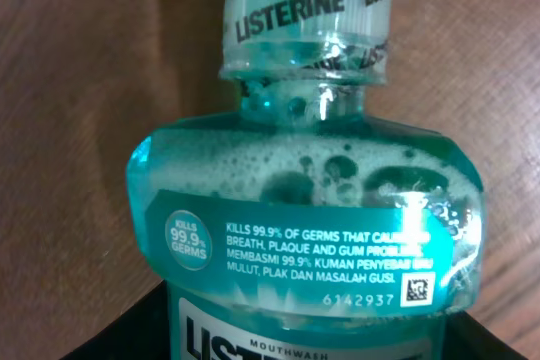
- end effector aim correction toward the blue bottle: 3 millimeters right, 46 millimeters up.
